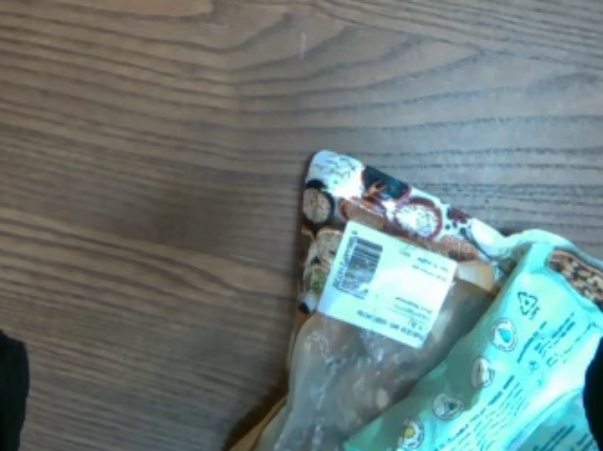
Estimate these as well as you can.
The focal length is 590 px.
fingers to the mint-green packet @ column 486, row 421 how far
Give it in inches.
6.2 in

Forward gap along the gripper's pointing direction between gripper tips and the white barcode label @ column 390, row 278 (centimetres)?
12.3 cm

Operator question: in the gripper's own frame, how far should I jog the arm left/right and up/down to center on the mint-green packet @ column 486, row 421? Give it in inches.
2.8 in to the right; 4.5 in down

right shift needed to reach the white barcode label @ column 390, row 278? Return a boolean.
True

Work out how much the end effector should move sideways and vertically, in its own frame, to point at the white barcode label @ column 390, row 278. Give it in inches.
1.5 in to the right; 3.1 in down

